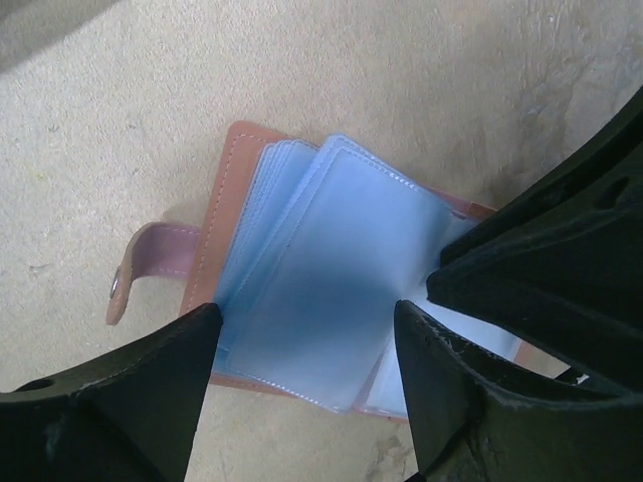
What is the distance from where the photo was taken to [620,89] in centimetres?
16.7

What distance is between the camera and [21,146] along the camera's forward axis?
0.423ft

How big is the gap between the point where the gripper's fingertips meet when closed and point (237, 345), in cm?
3.0

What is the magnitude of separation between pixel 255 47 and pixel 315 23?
0.023m

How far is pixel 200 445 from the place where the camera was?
17.1 centimetres

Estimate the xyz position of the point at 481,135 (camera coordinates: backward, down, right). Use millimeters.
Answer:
(-160, -45, 64)

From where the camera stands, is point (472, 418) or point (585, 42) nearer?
point (472, 418)

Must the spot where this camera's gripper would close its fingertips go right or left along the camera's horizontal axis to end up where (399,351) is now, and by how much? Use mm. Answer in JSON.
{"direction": "right", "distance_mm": 34}

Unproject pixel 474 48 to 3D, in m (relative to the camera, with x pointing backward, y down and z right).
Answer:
(-0.150, -0.076, 0.058)

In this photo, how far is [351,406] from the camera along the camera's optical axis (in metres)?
0.168

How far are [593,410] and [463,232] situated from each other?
0.122 metres

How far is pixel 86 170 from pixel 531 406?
0.146 metres

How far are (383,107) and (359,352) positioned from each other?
98 millimetres

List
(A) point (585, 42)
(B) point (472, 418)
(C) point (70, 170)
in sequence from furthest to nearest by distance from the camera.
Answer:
(A) point (585, 42)
(C) point (70, 170)
(B) point (472, 418)

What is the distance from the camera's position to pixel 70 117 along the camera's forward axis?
13.0 cm

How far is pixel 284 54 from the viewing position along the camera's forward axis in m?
0.138

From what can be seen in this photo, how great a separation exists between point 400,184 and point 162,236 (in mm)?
90

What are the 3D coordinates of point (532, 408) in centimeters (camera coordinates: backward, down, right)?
(-5.1, 2.2, 2.7)

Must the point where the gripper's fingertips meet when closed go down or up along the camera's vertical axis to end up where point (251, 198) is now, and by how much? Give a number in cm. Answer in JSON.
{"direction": "up", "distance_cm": 4.2}

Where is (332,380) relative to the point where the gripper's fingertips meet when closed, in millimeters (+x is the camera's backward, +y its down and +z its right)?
(-13, 31, 10)

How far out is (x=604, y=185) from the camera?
9.3 cm

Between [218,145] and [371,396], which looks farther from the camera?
[371,396]

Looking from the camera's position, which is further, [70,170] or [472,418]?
[70,170]

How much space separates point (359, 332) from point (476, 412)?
0.089 metres

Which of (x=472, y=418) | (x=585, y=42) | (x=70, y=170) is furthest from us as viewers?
(x=585, y=42)

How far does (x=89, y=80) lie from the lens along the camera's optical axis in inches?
5.05

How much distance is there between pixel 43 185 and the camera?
13.3cm
